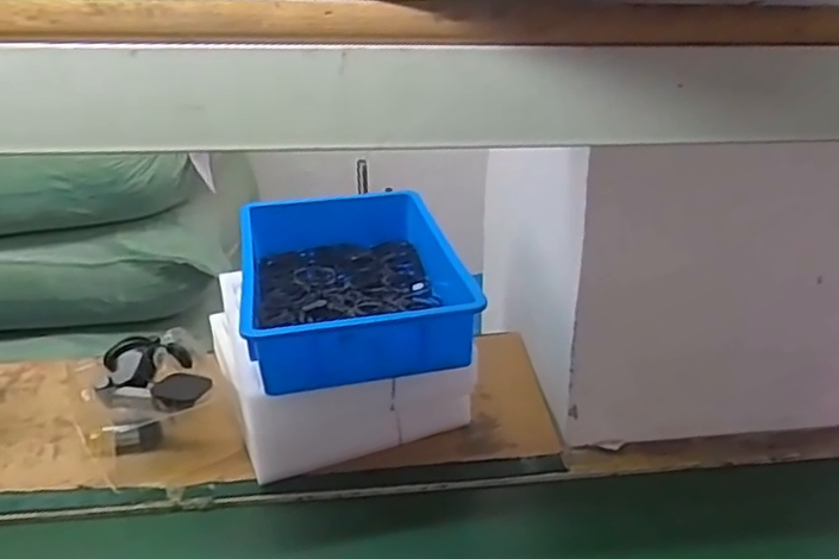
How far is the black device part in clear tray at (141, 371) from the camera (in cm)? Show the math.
Opposite edges: (105, 369), (210, 378)
Real size ≈ 13.4 cm
Size in pixels = √((210 − 105)² + (378 − 369)²) = 105 px
Focal length ≈ 710 px
Distance from the camera = focal length × real size ÷ size in pixels = 710 × 13.4 ÷ 105 = 90.6 cm
